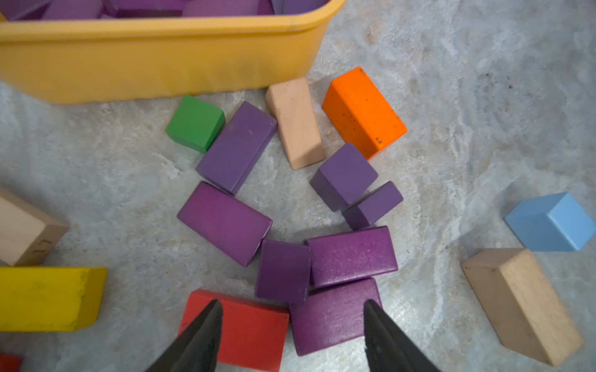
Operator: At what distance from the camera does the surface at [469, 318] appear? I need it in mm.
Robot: approx. 153 millimeters
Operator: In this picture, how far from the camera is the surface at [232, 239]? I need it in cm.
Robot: approx. 12.9 centimeters
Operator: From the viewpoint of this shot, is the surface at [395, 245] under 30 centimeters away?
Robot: yes
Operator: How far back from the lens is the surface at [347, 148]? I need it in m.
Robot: approx. 0.138 meters
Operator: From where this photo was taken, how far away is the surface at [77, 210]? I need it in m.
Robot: approx. 0.136 meters
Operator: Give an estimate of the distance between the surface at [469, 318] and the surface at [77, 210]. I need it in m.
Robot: approx. 0.282 meters
